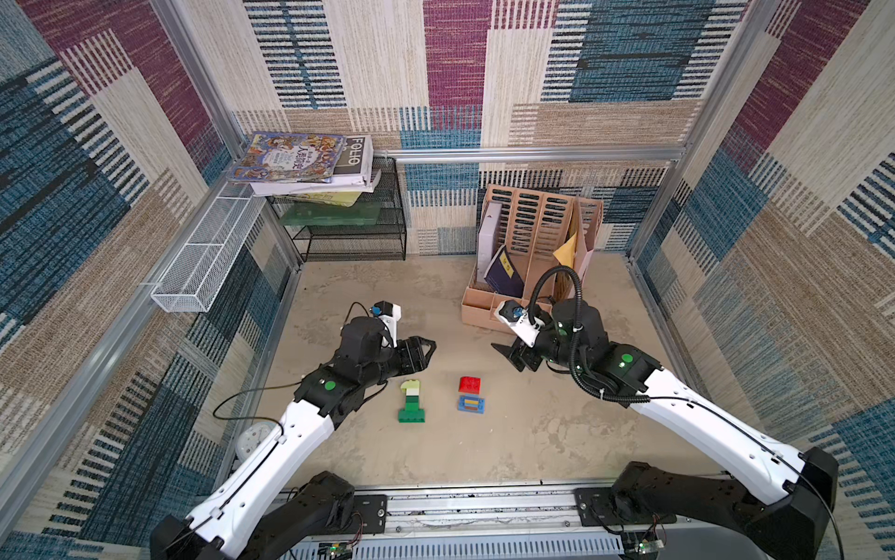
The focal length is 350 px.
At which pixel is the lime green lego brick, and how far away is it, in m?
(407, 385), 0.909 m
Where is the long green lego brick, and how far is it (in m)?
(405, 416), 0.866 m
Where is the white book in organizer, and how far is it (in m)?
(490, 231), 0.997 m
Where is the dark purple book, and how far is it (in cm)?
(502, 275), 104.3 cm
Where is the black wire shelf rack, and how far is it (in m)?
(324, 230), 1.169 m
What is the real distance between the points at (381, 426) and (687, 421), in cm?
65.1
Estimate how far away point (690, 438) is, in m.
0.473
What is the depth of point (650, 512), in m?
0.630
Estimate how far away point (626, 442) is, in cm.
84.4
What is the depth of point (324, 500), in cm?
61.7
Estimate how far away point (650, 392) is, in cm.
48.8
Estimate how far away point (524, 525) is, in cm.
74.4
